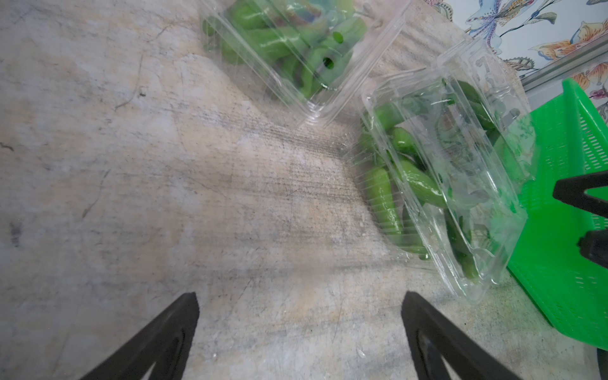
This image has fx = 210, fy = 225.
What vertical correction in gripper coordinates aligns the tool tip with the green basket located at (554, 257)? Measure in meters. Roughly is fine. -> down by 0.08
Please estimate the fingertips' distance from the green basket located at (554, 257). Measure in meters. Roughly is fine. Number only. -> 0.31
